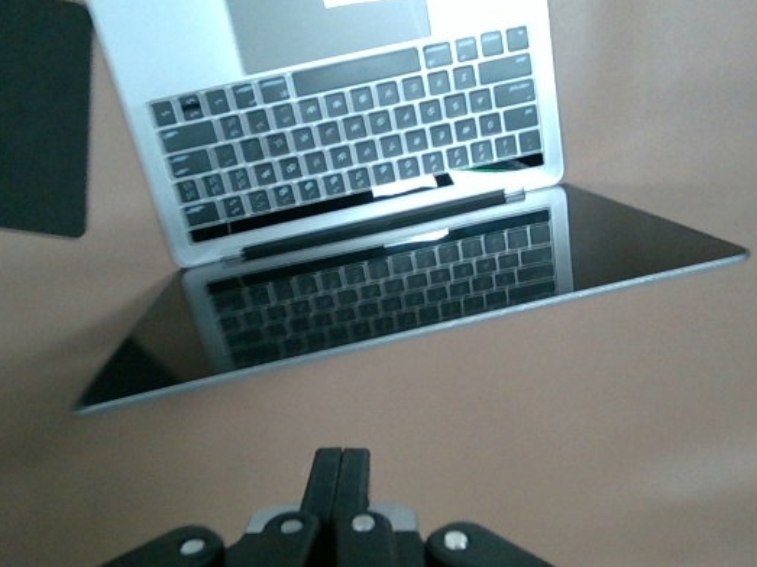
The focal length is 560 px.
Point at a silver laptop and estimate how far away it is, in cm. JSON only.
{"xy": [336, 78], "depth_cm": 39.0}
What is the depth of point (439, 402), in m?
0.483
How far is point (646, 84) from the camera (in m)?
0.422
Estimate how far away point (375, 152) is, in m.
0.408
